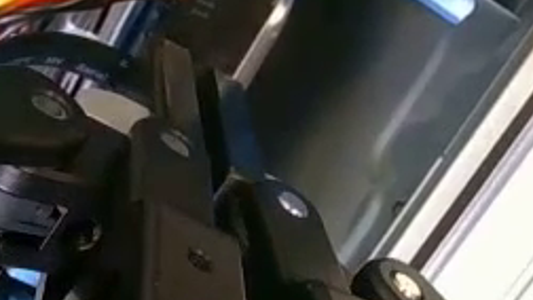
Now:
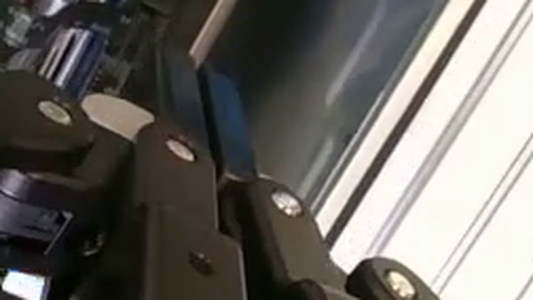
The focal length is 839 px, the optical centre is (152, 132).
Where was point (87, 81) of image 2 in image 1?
hidden
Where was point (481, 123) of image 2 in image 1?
out of view
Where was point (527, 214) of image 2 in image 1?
out of view
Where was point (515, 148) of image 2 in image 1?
out of view
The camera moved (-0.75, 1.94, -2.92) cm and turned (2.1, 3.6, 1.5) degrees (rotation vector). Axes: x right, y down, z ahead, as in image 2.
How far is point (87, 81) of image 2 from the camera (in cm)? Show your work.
Match in image 1: hidden, so can't triangulate
Depth ~ 20.0 cm
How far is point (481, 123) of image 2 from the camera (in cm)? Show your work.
Match in image 1: out of view, so can't triangulate
Depth ~ 38.5 cm
